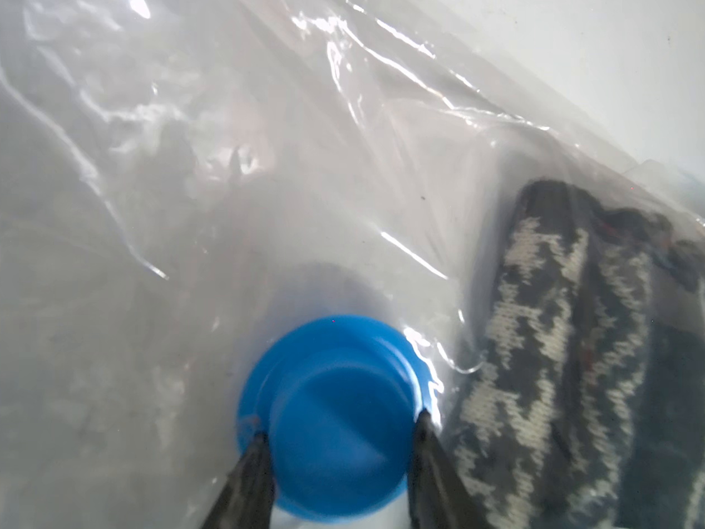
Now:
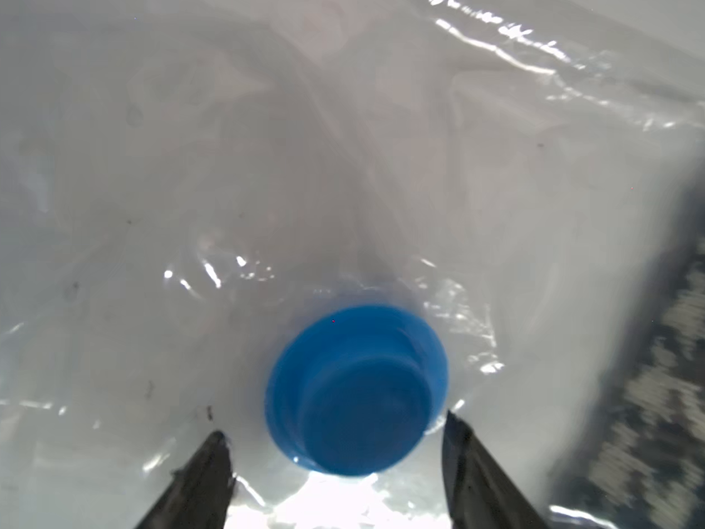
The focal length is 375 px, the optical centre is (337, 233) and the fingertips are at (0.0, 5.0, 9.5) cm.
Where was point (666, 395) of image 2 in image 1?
[494, 408]
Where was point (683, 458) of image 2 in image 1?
[514, 468]
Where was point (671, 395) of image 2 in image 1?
[498, 407]
